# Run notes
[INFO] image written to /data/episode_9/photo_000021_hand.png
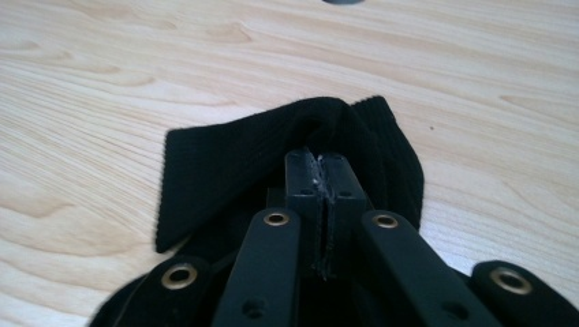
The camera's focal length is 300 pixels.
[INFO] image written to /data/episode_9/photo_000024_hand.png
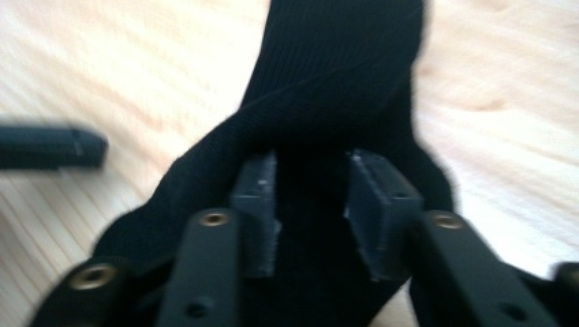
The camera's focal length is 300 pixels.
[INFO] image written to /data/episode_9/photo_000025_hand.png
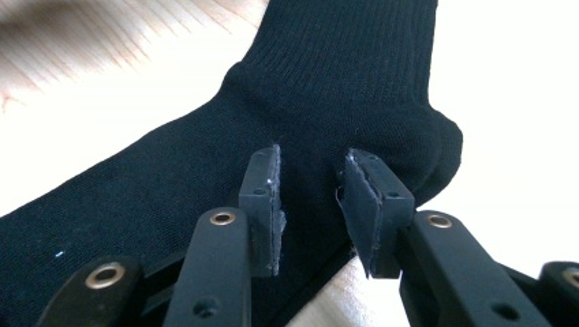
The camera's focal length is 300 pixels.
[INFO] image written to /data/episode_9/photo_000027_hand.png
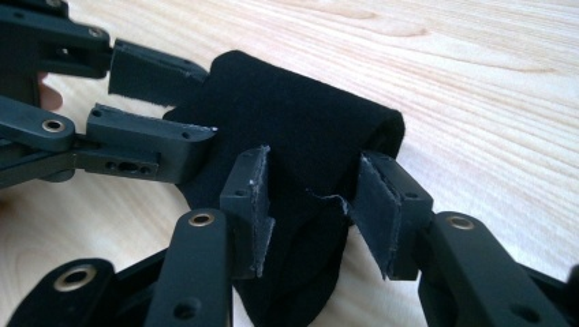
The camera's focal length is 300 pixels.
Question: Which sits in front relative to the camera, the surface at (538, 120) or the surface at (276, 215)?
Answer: The surface at (276, 215)

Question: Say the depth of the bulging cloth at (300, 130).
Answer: 96 millimeters

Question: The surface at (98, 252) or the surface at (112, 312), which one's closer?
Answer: The surface at (112, 312)

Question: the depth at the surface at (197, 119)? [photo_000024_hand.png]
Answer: 139 millimeters

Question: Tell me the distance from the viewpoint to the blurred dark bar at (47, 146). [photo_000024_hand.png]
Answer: 108 millimeters

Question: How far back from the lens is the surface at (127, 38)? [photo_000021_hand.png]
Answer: 235 millimeters

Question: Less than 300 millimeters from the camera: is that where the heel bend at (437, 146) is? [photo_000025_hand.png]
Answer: Yes

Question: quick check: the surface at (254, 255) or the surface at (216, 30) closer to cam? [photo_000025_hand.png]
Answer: The surface at (254, 255)

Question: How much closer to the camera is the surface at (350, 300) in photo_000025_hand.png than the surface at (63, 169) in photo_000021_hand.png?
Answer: 75 millimeters

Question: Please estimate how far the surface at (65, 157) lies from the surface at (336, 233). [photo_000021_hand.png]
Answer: 177 millimeters

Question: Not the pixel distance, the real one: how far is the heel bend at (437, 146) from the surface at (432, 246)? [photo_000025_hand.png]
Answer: 58 millimeters

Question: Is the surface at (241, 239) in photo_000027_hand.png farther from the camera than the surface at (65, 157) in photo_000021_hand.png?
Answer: No

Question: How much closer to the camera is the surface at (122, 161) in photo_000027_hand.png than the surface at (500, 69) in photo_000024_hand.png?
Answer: 41 millimeters

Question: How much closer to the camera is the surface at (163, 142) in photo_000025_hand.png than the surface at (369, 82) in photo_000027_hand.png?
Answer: 56 millimeters

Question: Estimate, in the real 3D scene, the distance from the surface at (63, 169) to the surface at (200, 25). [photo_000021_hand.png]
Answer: 146 millimeters

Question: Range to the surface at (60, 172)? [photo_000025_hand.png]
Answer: 114 millimeters

